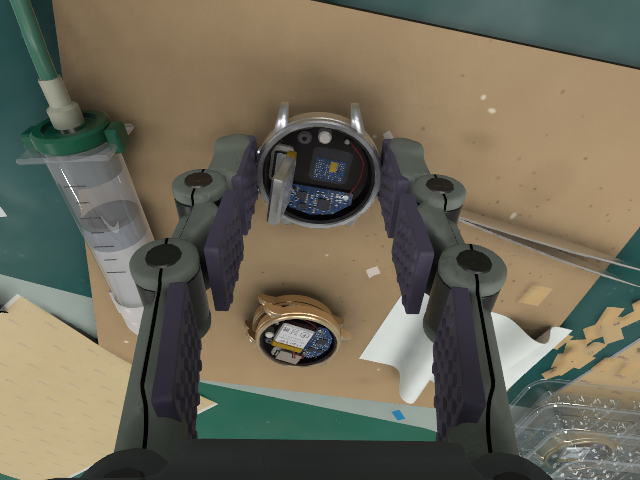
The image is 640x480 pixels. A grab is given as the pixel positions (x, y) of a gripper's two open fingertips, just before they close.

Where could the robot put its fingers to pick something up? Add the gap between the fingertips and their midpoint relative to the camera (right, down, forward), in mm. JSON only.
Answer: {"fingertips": [[223, 313], [370, 319]], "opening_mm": 79, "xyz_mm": [-12, 41, 230]}

